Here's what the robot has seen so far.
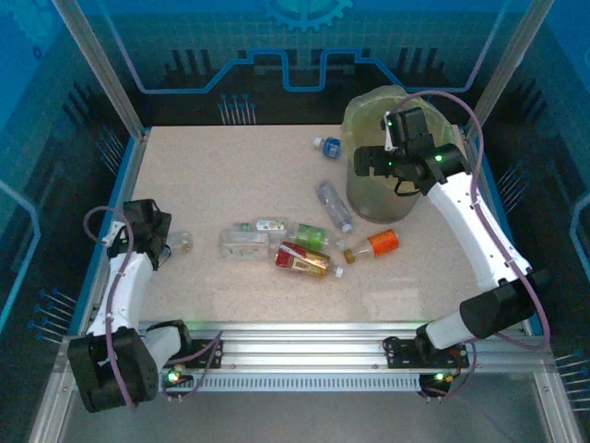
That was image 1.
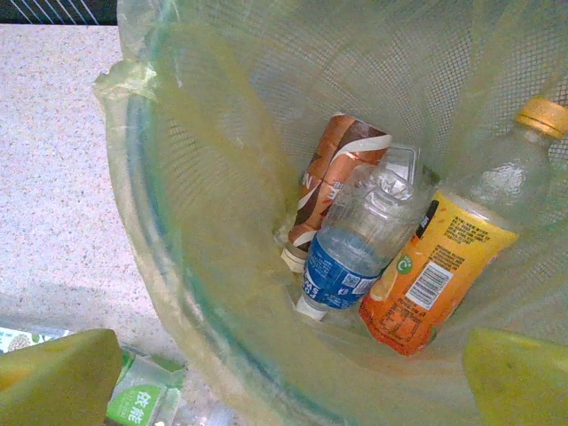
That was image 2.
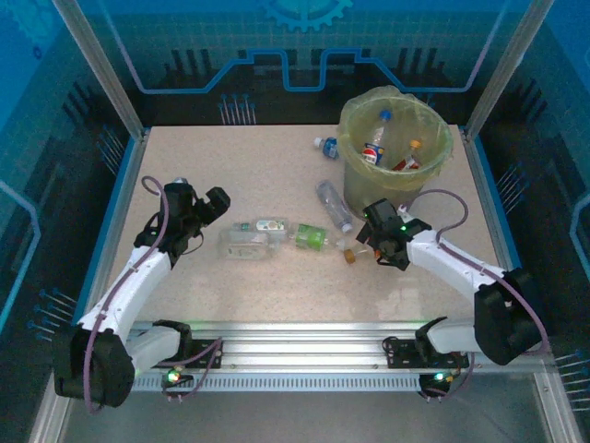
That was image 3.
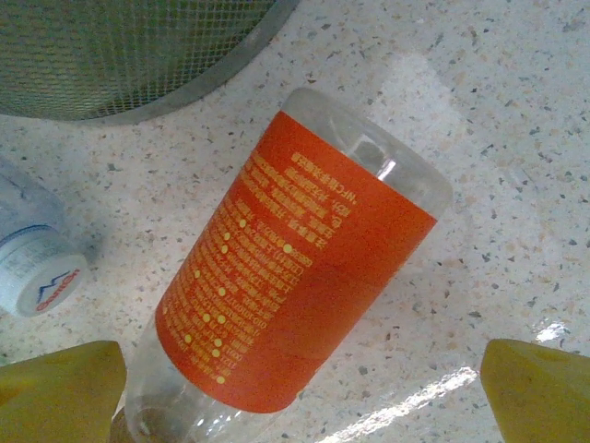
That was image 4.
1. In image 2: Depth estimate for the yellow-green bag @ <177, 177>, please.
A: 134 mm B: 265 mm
A
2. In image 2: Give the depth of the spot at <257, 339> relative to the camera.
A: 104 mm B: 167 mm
A
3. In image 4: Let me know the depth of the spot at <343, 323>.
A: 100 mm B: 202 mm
A
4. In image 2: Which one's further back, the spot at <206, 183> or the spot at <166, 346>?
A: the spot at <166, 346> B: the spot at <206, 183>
A
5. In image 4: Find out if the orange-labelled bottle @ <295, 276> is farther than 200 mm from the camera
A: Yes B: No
B
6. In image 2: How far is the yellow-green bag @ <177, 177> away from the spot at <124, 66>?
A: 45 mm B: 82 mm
A
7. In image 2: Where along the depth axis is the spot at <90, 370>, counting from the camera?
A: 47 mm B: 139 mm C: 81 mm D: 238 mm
C
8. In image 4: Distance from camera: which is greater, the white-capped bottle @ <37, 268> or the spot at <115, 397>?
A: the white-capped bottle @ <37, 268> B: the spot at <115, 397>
A
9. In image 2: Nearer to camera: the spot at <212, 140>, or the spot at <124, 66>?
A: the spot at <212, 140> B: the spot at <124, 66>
B
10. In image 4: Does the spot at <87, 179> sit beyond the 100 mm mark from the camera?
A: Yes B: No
A
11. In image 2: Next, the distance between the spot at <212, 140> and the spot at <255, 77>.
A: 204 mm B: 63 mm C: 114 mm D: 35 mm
B
